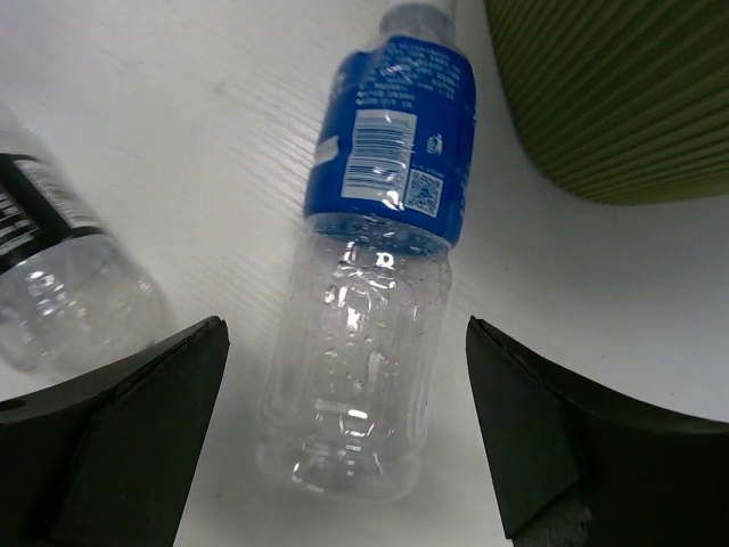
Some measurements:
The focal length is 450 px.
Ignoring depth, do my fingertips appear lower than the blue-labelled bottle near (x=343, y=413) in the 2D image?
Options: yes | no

no

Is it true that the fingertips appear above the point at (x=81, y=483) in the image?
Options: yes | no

yes

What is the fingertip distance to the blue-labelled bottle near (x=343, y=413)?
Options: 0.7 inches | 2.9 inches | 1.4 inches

2.9 inches

